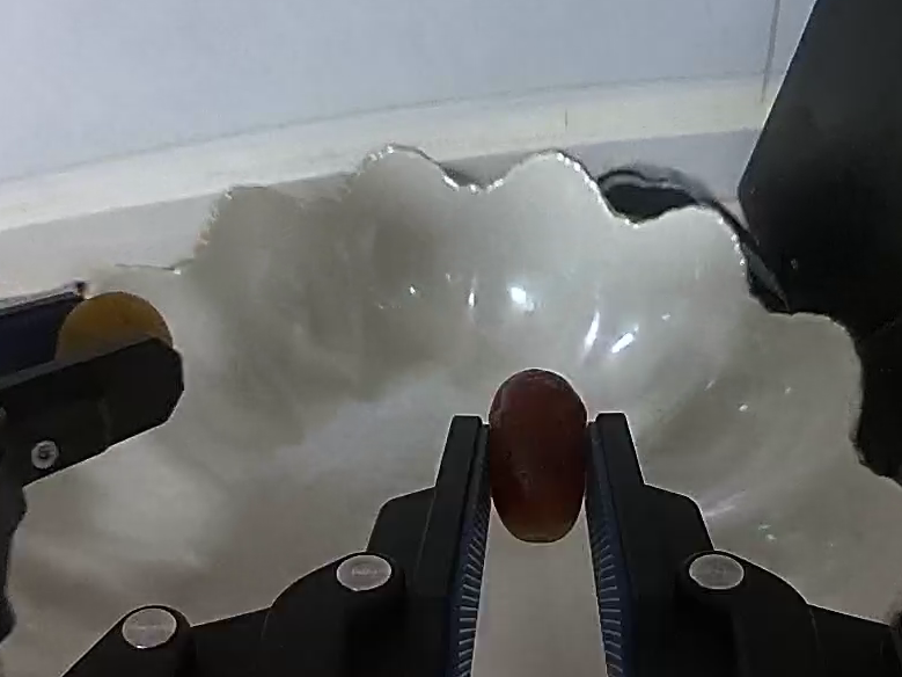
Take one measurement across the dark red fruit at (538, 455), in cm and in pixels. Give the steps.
Actual size: about 3.2 cm
Edge pixels: (538, 369), (538, 543)
Size in the image = 543 - 369 = 174 px
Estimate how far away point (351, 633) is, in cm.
6.8
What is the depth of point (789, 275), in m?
0.263
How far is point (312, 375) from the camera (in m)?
0.265
